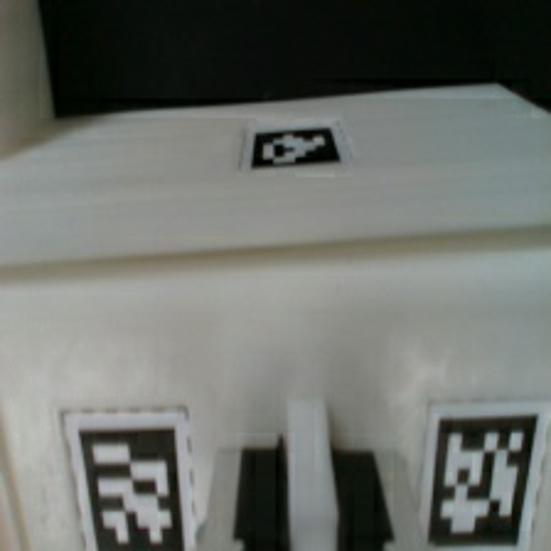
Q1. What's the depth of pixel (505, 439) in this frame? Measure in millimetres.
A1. 77 millimeters.

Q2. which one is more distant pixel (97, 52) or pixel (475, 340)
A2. Pixel (97, 52).

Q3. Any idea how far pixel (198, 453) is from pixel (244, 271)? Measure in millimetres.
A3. 20 millimeters.

